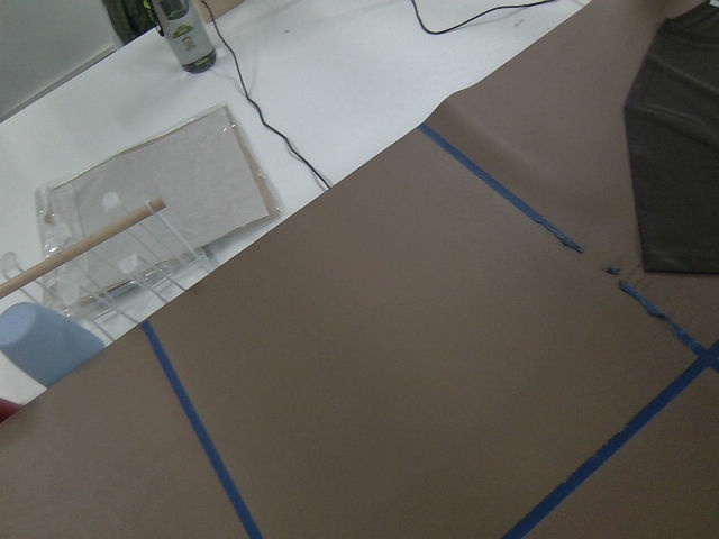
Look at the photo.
| farther object (the surface at [407, 234] | the surface at [352, 52]) | The surface at [352, 52]. |
| distance camera to the surface at [261, 57] | 0.944 metres. |
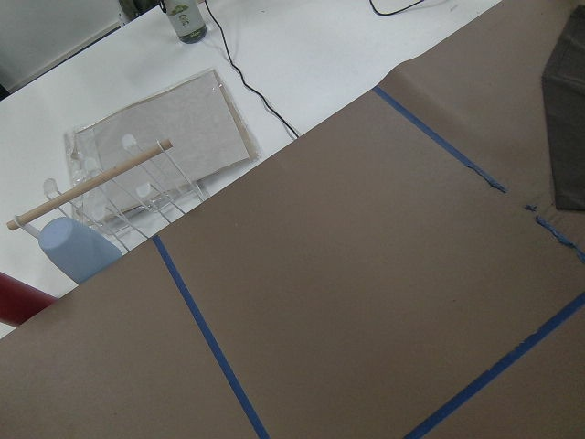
| farther object (the surface at [386, 189] | the surface at [313, 412]) | The surface at [386, 189]. |
| distance camera to the surface at [558, 183] | 0.525 metres. |
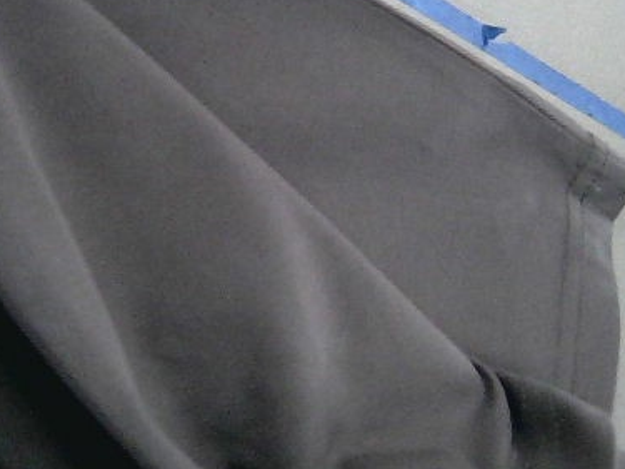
| farther object (the surface at [145, 441] | the surface at [589, 329]) | The surface at [589, 329]. |
| distance camera to the surface at [290, 419] | 0.172 metres. |
